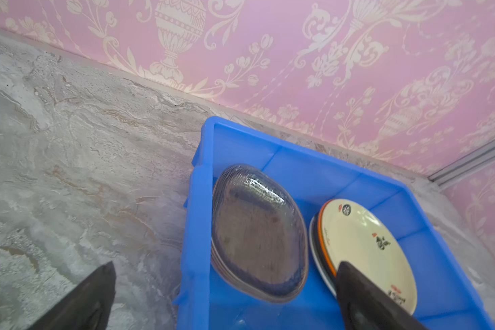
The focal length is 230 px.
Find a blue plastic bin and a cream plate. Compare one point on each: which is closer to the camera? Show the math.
Blue plastic bin: pixel (224, 320), depth: about 23.2 cm
Cream plate: pixel (357, 239), depth: about 34.6 cm
Comparison: 23.2 < 34.6
Closer: blue plastic bin
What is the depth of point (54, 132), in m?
0.284
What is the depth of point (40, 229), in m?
0.218
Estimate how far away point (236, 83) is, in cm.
46.5
